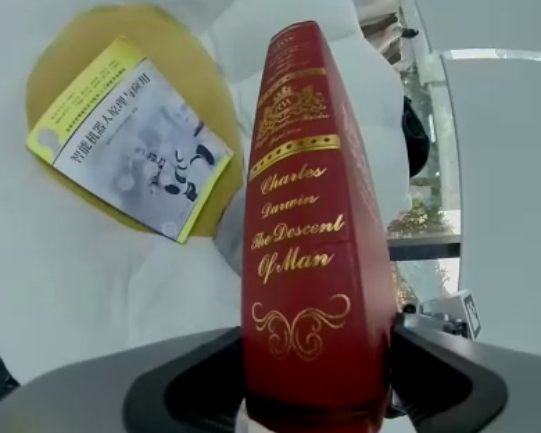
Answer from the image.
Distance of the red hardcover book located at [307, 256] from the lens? 7.9 centimetres or so.
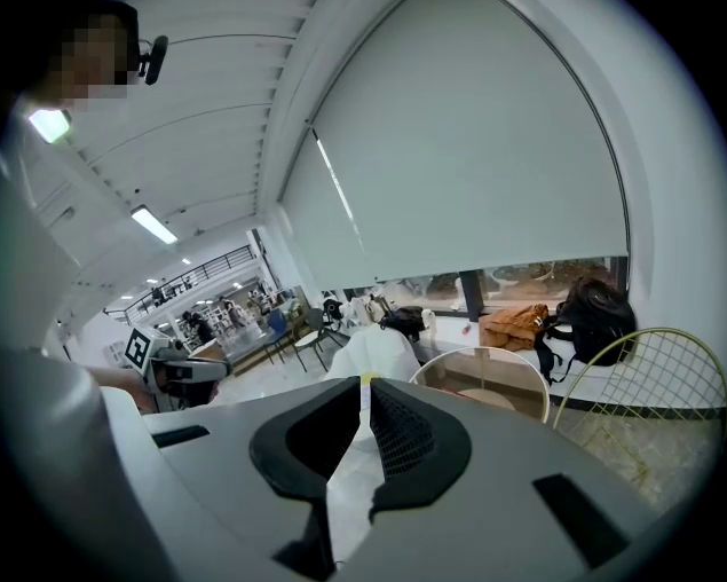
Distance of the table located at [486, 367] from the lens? 74.1 centimetres or so.
